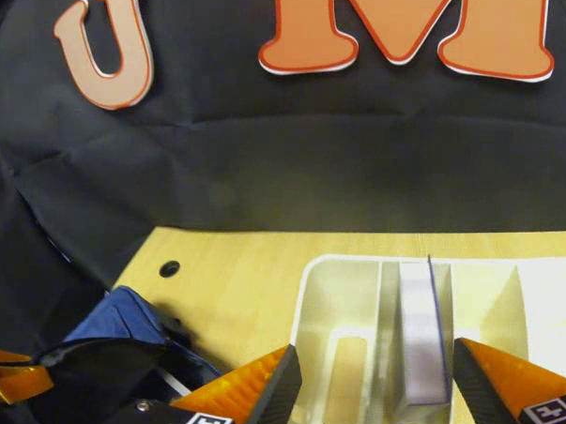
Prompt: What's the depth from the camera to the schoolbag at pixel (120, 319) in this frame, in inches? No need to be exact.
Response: about 14 inches

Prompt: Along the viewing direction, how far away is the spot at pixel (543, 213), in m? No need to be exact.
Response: about 0.38 meters

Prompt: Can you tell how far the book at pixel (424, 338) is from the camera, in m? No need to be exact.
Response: about 0.18 meters

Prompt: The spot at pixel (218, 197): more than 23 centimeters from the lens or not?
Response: yes

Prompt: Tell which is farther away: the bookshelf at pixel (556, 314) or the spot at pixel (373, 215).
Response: the spot at pixel (373, 215)

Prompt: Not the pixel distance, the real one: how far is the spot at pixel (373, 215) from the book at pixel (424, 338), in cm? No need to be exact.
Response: about 35 centimeters

